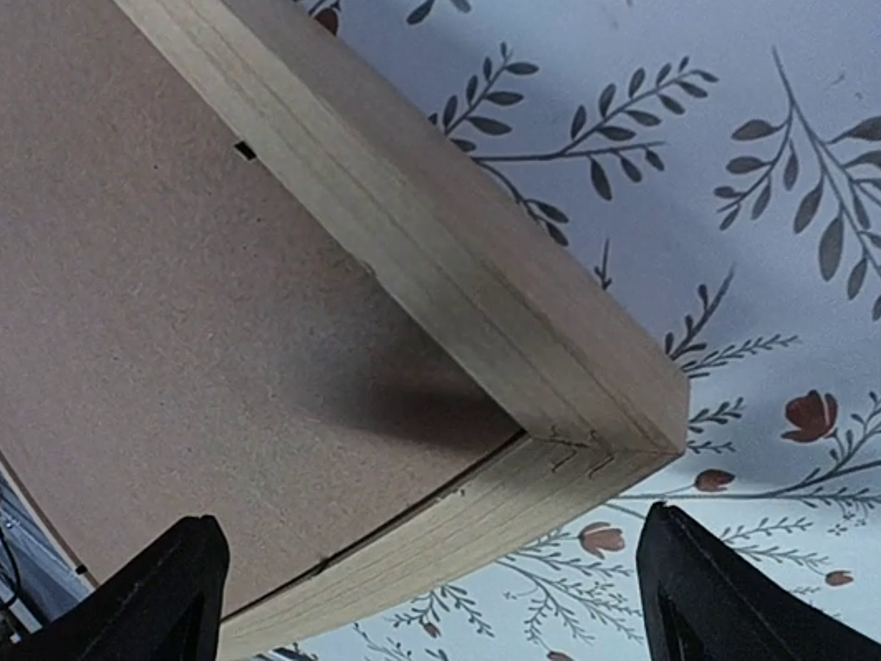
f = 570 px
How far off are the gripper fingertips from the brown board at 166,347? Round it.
3 in.
